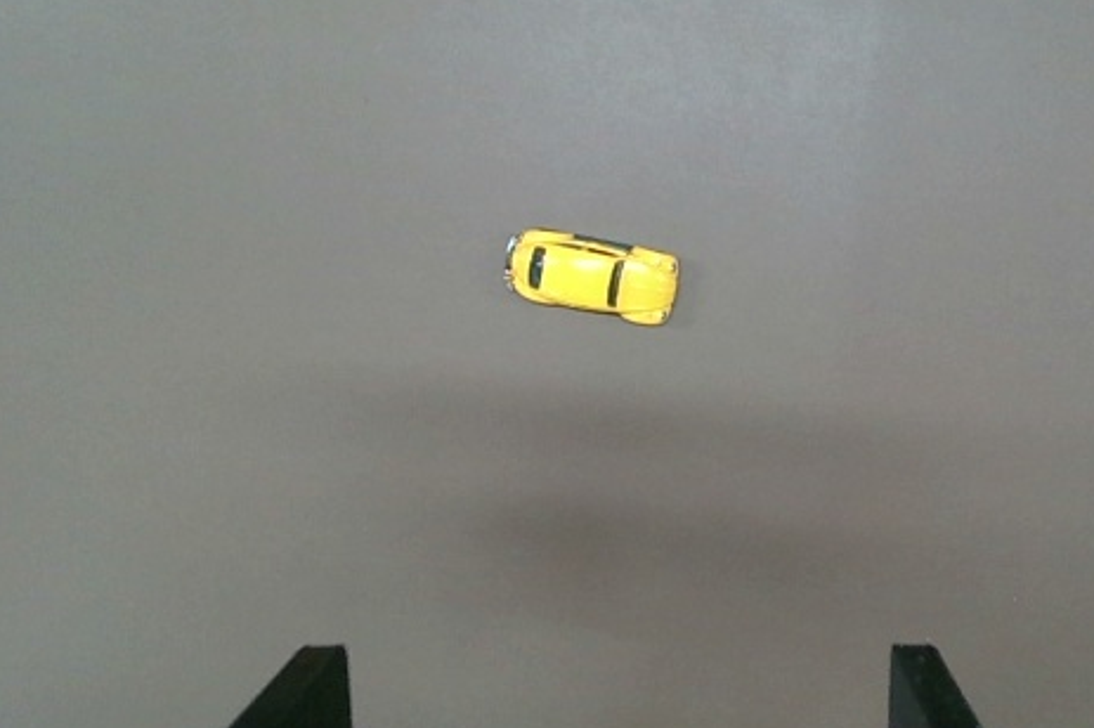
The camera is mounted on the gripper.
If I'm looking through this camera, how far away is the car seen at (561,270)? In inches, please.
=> The camera is 22.2in from the car seen at (561,270).
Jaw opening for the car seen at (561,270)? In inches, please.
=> Approximately 1.8in.
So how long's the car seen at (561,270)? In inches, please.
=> Maybe 4.3in.
